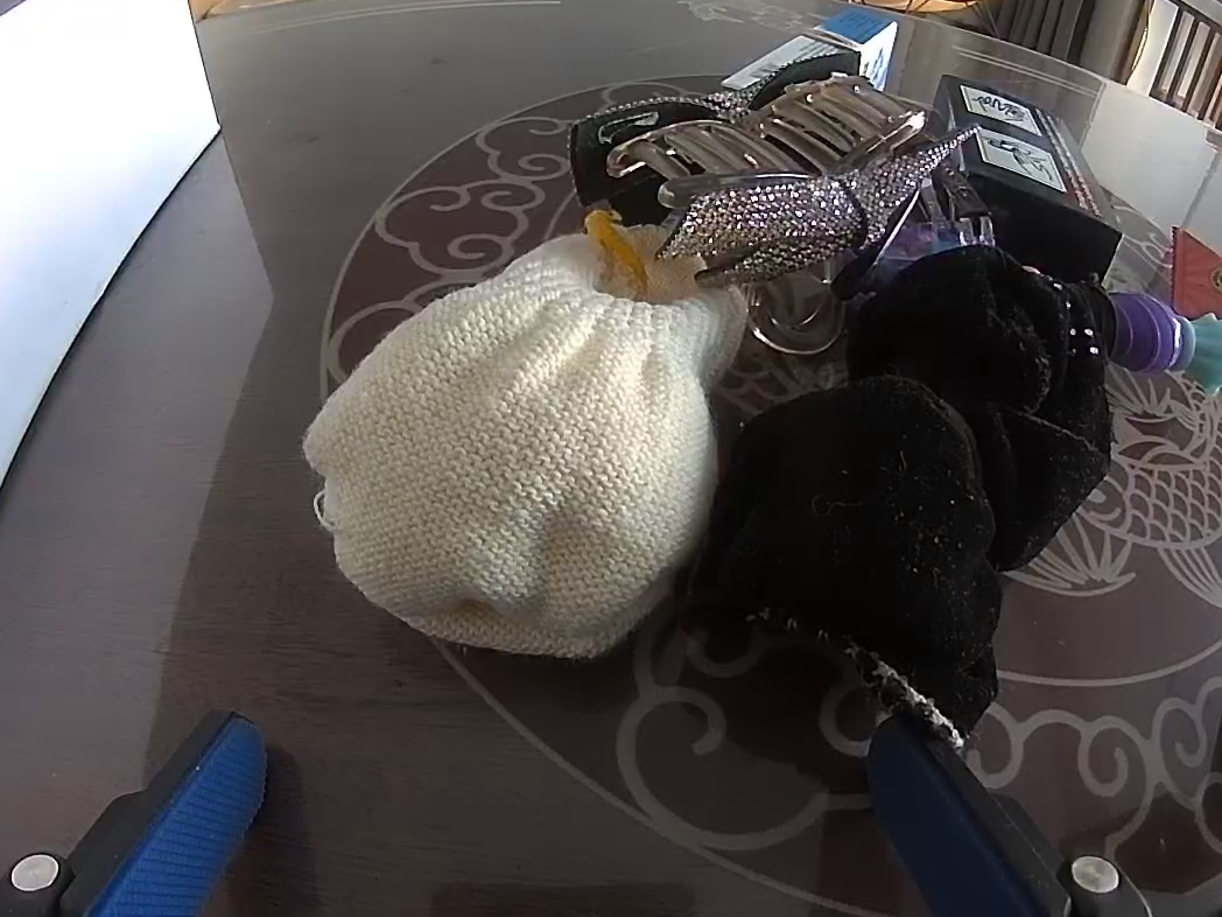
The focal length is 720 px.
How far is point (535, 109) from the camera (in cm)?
23.8
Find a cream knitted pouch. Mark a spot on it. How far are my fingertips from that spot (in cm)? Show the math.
Where the fingertips would meet: at (560, 691), depth ≈ 13.1 cm
Cream knitted pouch: at (518, 455), depth ≈ 9.7 cm
Ahead = object depth - fingertip depth = 9.7 - 13.1 = -3.4 cm
Right of the fingertips ≈ -0.6 cm
Down from the fingertips ≈ -4.1 cm
Total distance = √(ahead² + right² + down²) = √((-3.4)² + (-0.6)² + (-4.1)²) = 5.4 cm
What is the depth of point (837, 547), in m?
0.09
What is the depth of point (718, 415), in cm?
14.7
